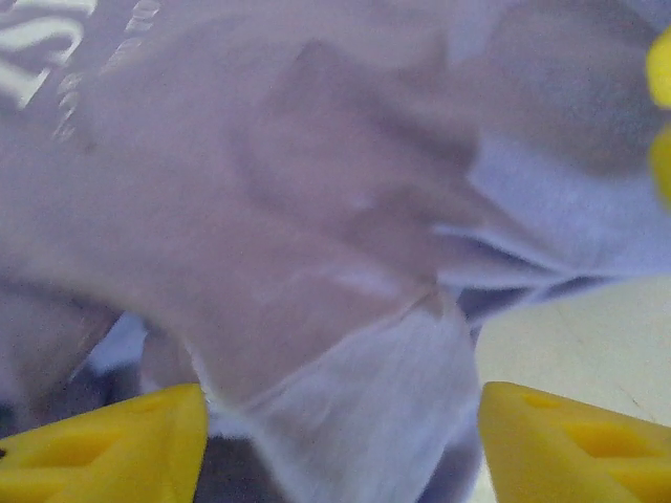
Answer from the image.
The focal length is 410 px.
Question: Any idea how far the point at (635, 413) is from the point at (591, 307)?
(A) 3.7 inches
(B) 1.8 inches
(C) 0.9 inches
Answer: B

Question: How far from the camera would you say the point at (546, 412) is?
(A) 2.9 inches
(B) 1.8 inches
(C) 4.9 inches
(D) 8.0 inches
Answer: A

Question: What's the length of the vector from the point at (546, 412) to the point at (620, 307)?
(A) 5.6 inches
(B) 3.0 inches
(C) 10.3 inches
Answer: A

